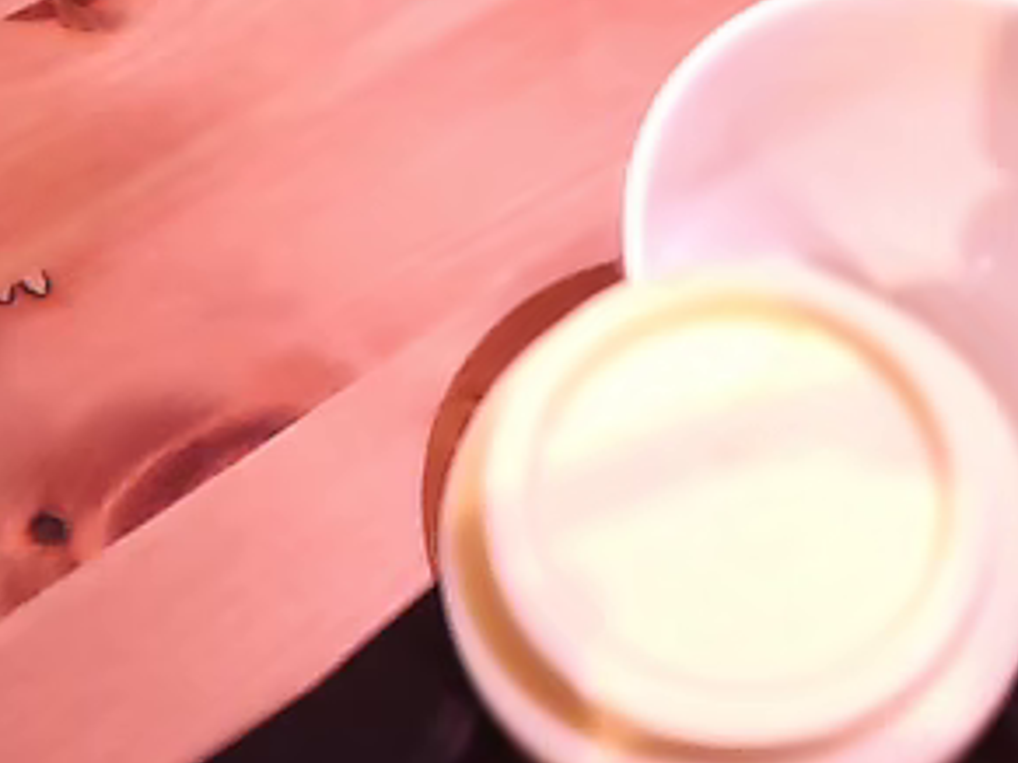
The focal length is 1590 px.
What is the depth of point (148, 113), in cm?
26.4
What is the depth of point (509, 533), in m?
0.084
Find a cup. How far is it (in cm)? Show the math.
Pixel: (743, 526)
Edge pixels: (512, 369), (971, 736)
Size in pixels = √((971 - 512)² + (736 - 369)²) = 588 px
Real size ≈ 3.1 cm
Distance from the camera = focal length · real size / size in pixels = 1590 · 3.1 / 588 = 8.4 cm
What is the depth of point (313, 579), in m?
0.233
